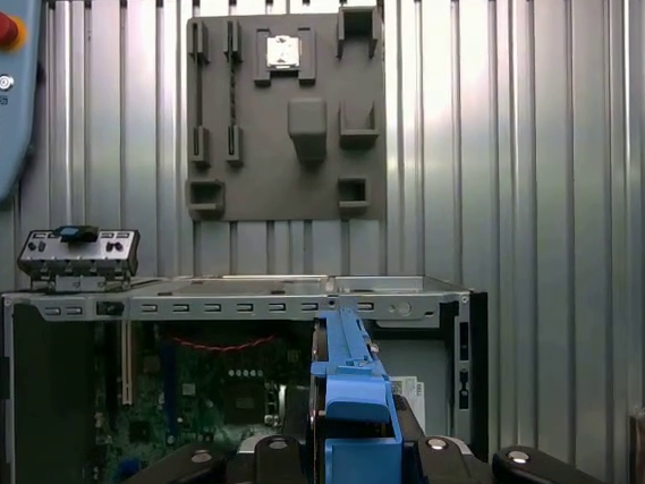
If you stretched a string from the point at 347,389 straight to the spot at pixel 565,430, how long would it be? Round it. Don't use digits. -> eighteen inches
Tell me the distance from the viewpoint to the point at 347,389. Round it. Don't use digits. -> five inches
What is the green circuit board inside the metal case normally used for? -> Connecting a computer's components
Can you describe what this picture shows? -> A robot gripper holds a blue plastic part in front of an open computer case with a green circuit board inside, while a dark grey holder with slots and a small square silver part sits on a ridged metal surface behind it.
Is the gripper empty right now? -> No, it is holding a blue plastic part.
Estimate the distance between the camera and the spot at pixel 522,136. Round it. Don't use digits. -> nineteen inches
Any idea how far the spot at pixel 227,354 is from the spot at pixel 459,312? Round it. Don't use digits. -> ten inches
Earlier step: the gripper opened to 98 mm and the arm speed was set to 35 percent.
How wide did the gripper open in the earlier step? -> The gripper opened to 98 mm.
